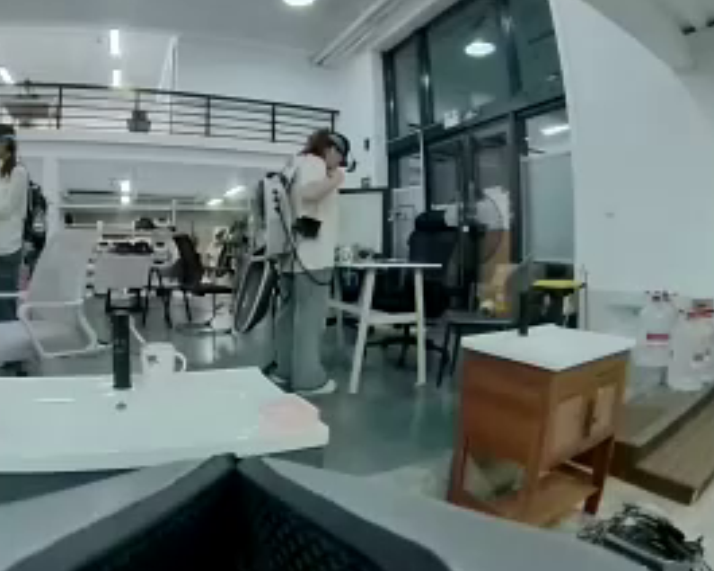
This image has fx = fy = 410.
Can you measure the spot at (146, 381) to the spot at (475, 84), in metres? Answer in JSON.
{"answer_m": 5.79}
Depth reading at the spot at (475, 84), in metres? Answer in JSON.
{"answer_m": 5.35}
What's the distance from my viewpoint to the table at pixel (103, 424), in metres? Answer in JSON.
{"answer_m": 0.63}
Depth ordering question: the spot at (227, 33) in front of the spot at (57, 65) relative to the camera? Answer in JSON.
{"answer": false}
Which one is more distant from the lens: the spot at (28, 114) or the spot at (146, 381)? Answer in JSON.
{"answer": "spot at (28, 114)"}
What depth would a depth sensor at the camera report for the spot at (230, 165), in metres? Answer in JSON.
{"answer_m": 6.33}
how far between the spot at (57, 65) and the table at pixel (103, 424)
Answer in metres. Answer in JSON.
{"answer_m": 7.13}
